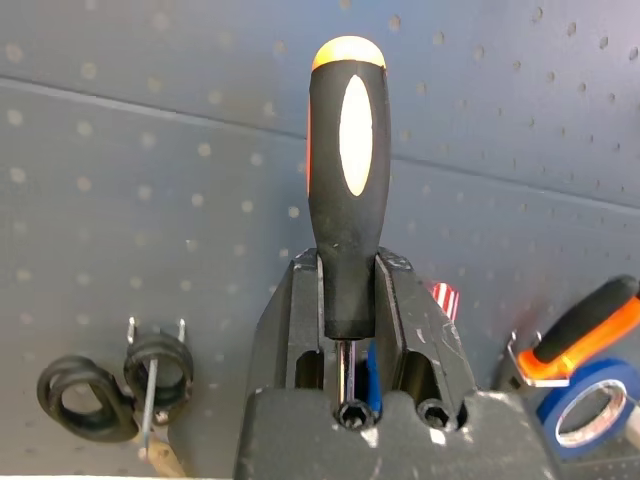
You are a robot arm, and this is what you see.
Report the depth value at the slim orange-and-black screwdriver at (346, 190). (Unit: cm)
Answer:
Approximately 11.0 cm.
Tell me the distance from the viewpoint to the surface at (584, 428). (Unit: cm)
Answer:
Approximately 39.0 cm.
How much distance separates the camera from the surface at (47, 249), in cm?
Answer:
Approximately 18.5 cm.
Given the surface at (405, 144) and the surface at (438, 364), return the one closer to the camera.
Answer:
The surface at (438, 364).
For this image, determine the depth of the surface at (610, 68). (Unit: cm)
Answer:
Approximately 22.6 cm.
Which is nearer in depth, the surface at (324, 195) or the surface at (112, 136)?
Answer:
The surface at (324, 195).
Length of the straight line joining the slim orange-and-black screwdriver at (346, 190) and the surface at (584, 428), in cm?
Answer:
Approximately 43.1 cm.
